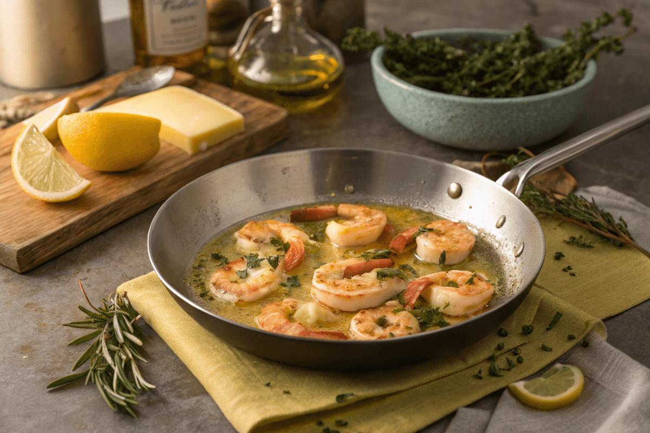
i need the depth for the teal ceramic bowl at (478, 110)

67.2 cm.

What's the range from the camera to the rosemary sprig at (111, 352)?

51.6 cm.

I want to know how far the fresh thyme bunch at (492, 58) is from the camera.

72.9 cm.

